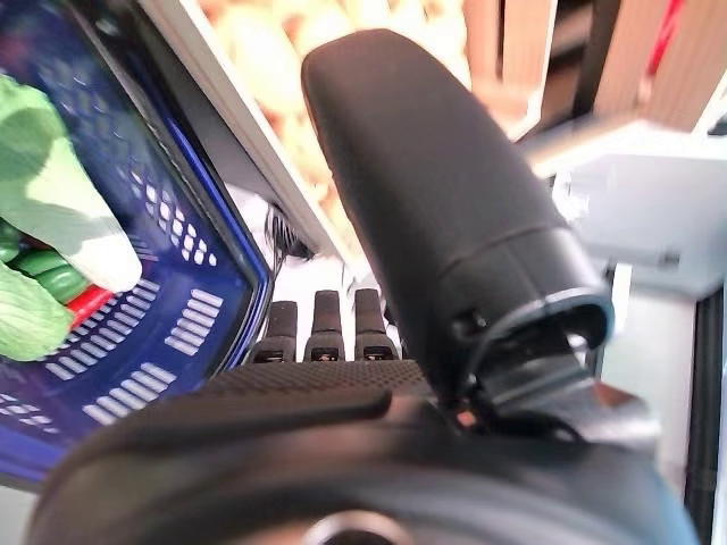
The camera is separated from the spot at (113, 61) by 12.0in.
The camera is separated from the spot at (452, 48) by 17.3in.
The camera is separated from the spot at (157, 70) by 12.4in.
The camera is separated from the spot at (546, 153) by 19.5in.
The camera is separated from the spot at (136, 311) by 18.5in.
